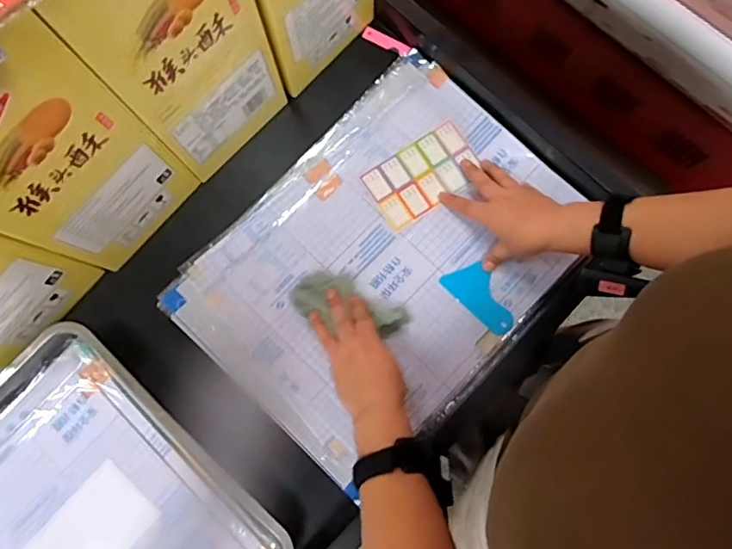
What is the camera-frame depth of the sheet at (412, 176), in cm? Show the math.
Edges: (377, 205), (469, 146)
Actual size across the view ≈ 14.2 cm
Size in the image = √((469 - 377)² + (205 - 146)²) = 109 px
Focal length ≈ 520 px
Depth = focal length × actual size / size in the image = 520 × 14.2 / 109 = 67.7 cm
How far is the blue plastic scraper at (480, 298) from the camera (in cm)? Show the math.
Edges: (446, 274), (506, 333)
Actual size across the view ≈ 10.5 cm
Size in the image = √((506 - 446)² + (333 - 274)²) = 84 px
Depth = focal length × actual size / size in the image = 520 × 10.5 / 84 = 65.0 cm
